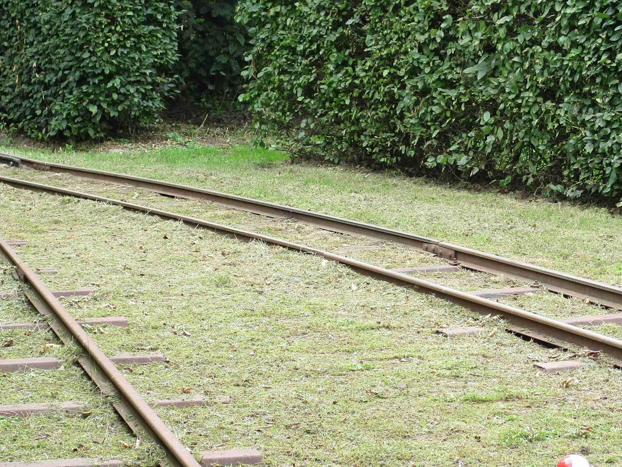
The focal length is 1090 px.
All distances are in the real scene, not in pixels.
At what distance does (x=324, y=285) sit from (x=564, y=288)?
1.83 metres

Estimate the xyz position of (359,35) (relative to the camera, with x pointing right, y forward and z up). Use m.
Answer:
(0.69, 15.84, 2.84)

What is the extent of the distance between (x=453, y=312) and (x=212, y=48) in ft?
59.4

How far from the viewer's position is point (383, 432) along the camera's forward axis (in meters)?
5.55

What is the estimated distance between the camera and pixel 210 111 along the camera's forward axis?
82.2ft

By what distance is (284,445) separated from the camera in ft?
17.6

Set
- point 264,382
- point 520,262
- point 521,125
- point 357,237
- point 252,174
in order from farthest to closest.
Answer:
point 252,174, point 521,125, point 357,237, point 520,262, point 264,382

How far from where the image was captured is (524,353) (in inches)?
269

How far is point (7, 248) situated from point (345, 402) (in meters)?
4.60

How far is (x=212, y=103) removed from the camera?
25337mm

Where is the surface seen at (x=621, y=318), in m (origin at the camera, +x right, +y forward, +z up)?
(2.10, 7.48, -0.58)

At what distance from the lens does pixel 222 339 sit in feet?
23.5

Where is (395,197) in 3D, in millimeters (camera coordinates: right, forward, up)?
(1028, 13386, 434)

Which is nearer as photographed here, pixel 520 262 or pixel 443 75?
pixel 520 262

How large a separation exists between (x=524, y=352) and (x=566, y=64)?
614 cm

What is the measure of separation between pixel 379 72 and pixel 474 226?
15.4ft

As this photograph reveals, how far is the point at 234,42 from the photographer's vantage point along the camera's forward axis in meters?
25.1

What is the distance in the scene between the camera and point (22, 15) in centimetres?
2071

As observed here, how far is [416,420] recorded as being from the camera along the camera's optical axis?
5.71m

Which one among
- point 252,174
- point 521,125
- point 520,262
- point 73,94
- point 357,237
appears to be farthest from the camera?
point 73,94

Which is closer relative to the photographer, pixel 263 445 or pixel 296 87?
pixel 263 445

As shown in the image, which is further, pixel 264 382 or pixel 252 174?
pixel 252 174

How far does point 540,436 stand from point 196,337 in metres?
2.61
